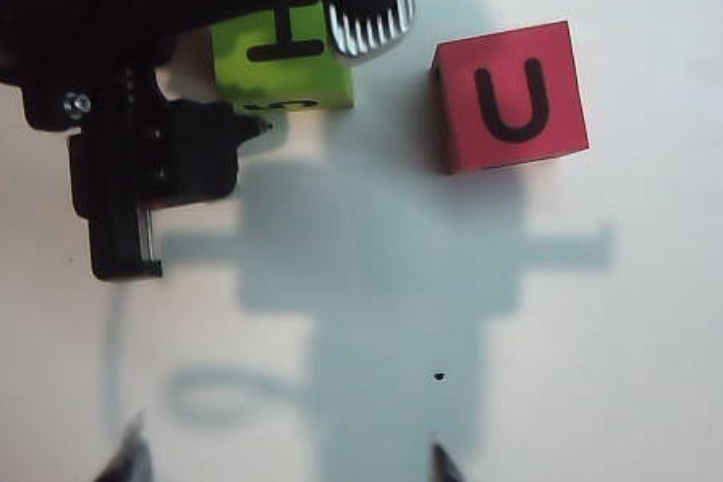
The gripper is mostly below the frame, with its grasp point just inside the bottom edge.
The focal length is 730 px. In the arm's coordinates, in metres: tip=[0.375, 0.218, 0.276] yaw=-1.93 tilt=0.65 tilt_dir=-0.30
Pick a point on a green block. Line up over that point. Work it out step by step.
Green block: pixel (275, 63)
Spot straight below the gripper: (364, 307)
Gap right in the image ~ -0.034 m
Gap up in the image ~ 0.099 m
Image right, in the arm's axes = (cos(yaw), sin(yaw)) = (cos(-1.93), sin(-1.93)) = (-0.352, -0.936)
Image up, in the arm's axes = (-sin(yaw), cos(yaw)) = (0.936, -0.352)
Move = gap right * image right + gap up * image up = -0.034 * (-0.352, -0.936) + 0.099 * (0.936, -0.352) = (0.105, -0.003) m
Target = tip + move = (0.375, 0.218) + (0.105, -0.003) = (0.480, 0.215) m
Distance to move = sqrt(0.105**2 + (-0.003)**2) = 0.105 m
Lined up before the move (within 0.02 m)? 0.105 >= 0.02, so no
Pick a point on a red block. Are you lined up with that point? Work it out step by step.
Red block: pixel (510, 91)
Spot straight below the gripper: (364, 307)
Gap right in the image ~ 0.057 m
Gap up in the image ~ 0.089 m
Image right, in the arm's axes = (cos(yaw), sin(yaw)) = (cos(-1.93), sin(-1.93)) = (-0.352, -0.936)
Image up, in the arm's axes = (-sin(yaw), cos(yaw)) = (0.936, -0.352)
Move = gap right * image right + gap up * image up = 0.057 * (-0.352, -0.936) + 0.089 * (0.936, -0.352) = (0.063, -0.085) m
Target = tip + move = (0.375, 0.218) + (0.063, -0.085) = (0.438, 0.133) m
Distance to move = sqrt(0.063**2 + (-0.085)**2) = 0.106 m
Lined up (within 0.02 m)? 0.106 >= 0.02, so no
